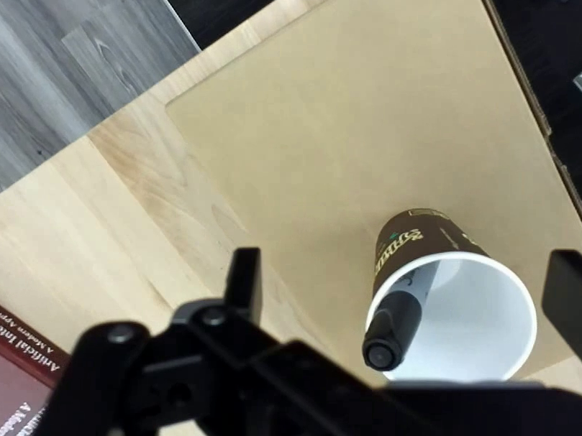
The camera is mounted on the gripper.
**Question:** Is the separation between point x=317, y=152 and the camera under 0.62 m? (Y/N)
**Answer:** Y.

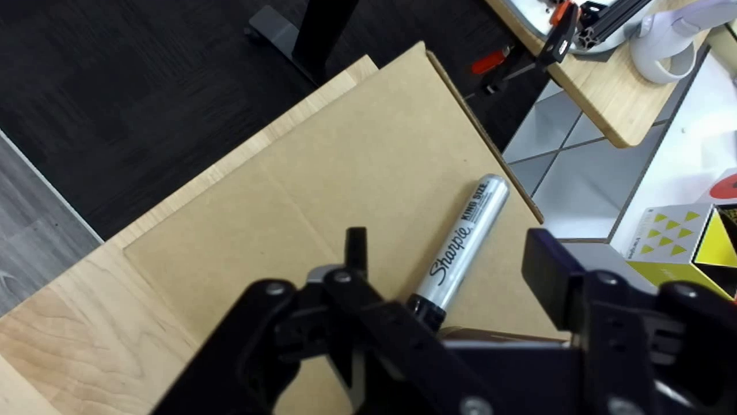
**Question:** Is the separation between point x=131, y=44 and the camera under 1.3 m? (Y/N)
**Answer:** Y.

